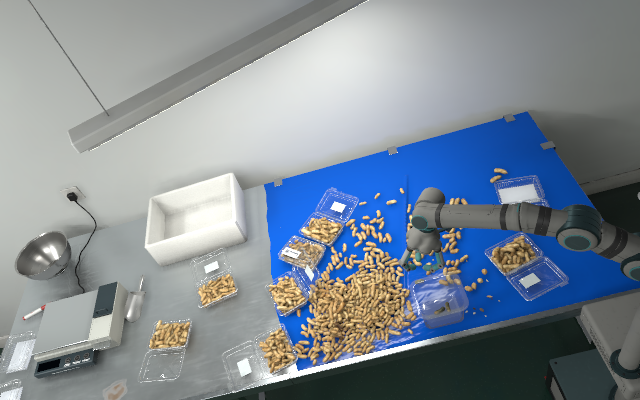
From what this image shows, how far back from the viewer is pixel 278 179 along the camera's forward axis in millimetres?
2497

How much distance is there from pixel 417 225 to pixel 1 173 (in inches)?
75.64

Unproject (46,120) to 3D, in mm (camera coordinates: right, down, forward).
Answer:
(-1155, -336, 2164)

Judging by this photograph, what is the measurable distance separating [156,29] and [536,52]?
1.596 meters

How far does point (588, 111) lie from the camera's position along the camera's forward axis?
2.525 m

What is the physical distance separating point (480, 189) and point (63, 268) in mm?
1916

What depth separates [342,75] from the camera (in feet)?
7.207

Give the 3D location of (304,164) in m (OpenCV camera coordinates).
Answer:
(-0.076, -0.175, 2.529)

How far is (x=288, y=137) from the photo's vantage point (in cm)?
239.7

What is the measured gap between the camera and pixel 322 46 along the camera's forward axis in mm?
2088

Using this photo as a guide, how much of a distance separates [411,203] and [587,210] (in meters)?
0.917

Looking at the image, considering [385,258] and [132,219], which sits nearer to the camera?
[385,258]

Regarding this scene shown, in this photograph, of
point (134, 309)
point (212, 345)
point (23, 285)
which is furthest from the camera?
point (23, 285)

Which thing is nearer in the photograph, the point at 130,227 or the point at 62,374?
the point at 62,374

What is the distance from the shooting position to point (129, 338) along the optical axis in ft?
6.845

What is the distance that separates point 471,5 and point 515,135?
2.027 feet

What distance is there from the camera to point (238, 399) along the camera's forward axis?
6.721 feet

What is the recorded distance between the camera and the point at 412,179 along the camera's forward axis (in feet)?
7.496

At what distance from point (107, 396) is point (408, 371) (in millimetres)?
1381

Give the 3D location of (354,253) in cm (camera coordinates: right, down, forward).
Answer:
(14.1, 21.8, 209.2)

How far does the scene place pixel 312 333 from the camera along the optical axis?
1876mm

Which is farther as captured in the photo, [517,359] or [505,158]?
[517,359]

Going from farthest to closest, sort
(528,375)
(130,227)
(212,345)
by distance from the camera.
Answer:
(130,227) → (528,375) → (212,345)
